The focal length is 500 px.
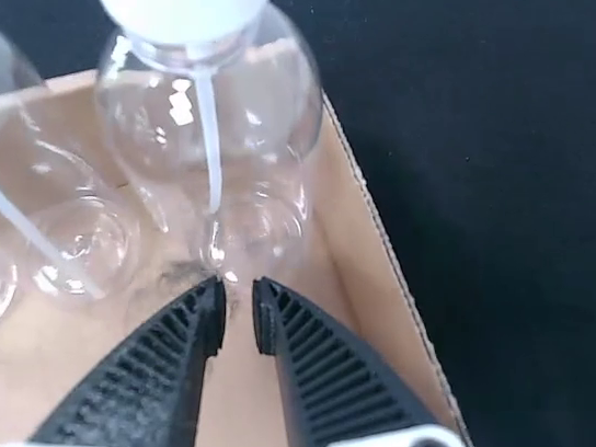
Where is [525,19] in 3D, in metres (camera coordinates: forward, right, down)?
(0.196, 0.087, -0.079)

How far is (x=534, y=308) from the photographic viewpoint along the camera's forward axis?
15.6cm

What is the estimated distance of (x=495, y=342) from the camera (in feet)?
0.50

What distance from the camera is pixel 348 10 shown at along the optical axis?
0.654 feet

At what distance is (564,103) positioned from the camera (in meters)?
0.18

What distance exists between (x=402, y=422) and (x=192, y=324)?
4.9 centimetres

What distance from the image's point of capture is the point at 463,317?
15.5 centimetres

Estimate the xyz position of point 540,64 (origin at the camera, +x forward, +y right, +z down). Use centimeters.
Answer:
(18.9, 9.0, -5.9)

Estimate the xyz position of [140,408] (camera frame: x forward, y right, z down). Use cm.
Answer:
(8.7, -2.8, 3.3)

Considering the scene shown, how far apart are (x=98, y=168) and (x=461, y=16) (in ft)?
0.48

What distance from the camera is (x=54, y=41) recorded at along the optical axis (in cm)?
19.4

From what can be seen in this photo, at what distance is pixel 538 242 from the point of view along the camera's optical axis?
164 mm

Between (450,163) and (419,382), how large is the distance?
87 mm

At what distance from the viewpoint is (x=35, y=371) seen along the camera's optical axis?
14.8 centimetres

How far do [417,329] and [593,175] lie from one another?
0.351 ft

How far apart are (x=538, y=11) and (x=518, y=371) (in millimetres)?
138

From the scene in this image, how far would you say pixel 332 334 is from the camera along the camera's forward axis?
0.11 metres

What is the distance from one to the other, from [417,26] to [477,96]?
0.123ft
